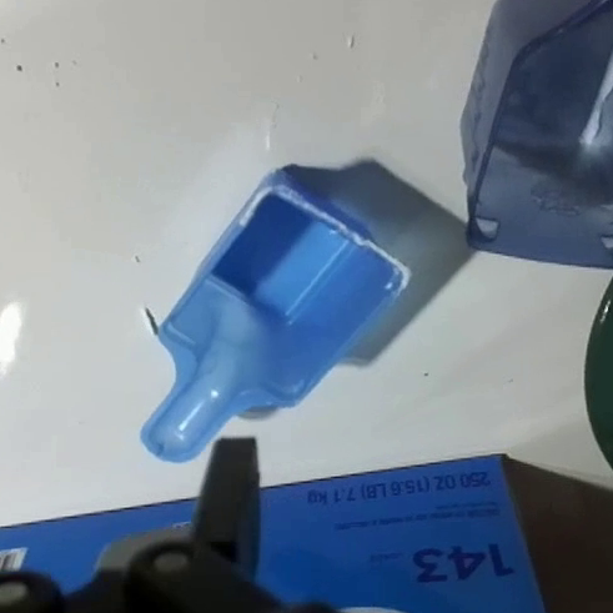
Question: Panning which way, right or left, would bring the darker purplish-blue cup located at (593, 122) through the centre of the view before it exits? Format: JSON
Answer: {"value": "right"}

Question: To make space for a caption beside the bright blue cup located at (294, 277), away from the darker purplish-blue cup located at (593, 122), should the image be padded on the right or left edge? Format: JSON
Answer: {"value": "left"}

